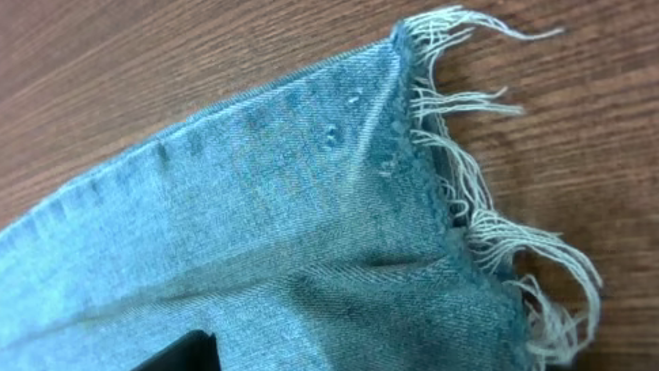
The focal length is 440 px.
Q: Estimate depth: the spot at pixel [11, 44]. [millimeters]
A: Roughly 224 millimeters.
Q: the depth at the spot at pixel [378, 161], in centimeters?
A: Roughly 11.0 centimeters.
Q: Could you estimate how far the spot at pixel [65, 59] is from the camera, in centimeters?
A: Roughly 19.7 centimeters.
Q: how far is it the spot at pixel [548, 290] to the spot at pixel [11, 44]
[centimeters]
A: Roughly 25.8 centimeters.
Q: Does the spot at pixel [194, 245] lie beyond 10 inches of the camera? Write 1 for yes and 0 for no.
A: 0
